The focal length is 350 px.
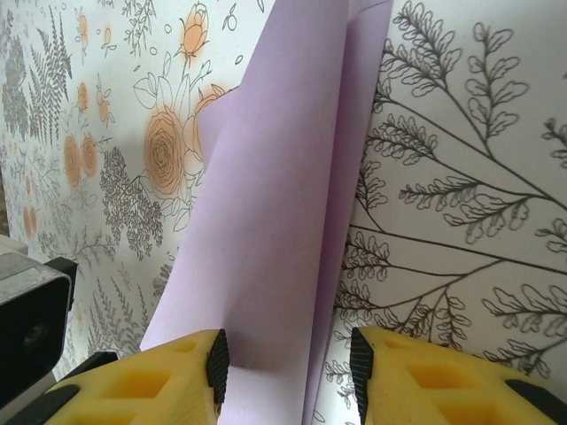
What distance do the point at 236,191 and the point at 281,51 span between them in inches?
1.59

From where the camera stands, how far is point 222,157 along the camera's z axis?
0.341 ft

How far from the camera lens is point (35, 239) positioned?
1.284ft

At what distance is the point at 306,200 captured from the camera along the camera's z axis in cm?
9.5

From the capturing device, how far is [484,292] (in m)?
0.073

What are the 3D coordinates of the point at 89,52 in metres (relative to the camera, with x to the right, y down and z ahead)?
(-0.125, -0.101, 0.217)

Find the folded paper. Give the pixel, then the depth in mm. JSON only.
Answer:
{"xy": [275, 204], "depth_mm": 97}

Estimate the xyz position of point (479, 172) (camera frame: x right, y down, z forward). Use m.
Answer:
(0.040, -0.008, 0.072)

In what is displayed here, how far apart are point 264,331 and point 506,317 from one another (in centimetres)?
6.3

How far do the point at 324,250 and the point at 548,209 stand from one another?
0.053m

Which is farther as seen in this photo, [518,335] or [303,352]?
[303,352]

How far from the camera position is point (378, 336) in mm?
82

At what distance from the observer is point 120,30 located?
0.594 ft

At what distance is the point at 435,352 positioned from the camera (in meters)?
0.073

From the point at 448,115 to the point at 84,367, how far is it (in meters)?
0.182

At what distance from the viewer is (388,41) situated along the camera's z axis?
0.082m

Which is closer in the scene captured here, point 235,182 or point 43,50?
point 235,182

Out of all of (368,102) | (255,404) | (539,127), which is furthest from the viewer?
(255,404)
